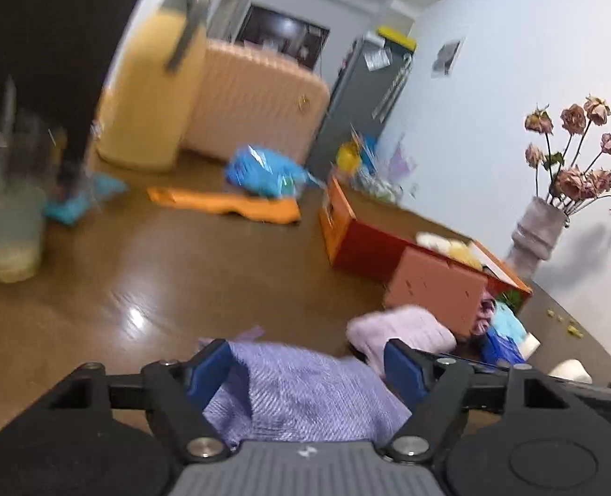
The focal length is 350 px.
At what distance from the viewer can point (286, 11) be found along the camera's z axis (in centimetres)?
402.1

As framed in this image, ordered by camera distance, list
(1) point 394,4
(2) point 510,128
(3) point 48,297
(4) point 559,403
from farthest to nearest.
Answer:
(1) point 394,4, (2) point 510,128, (3) point 48,297, (4) point 559,403

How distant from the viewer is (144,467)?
0.049m

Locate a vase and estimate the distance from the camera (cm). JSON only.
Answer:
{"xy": [538, 237], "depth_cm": 79.3}

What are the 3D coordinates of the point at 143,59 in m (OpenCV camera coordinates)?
(-0.233, -0.273, 0.411)

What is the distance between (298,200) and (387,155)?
94.34 inches

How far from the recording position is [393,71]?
2.925 m

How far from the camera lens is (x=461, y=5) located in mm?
2128

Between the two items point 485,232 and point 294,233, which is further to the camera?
point 485,232

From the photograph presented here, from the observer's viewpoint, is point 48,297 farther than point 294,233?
No

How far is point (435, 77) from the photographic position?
231.0 cm

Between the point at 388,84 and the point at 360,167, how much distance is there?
3.323ft

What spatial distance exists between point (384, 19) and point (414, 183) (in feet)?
7.846

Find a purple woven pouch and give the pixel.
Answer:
(305, 396)

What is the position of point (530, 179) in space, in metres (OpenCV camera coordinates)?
(0.891, -0.282, 1.168)

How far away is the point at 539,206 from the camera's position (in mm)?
797

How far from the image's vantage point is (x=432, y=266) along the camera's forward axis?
36.0 centimetres

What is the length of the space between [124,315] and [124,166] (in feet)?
1.135

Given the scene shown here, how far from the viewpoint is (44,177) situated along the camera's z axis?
186 mm
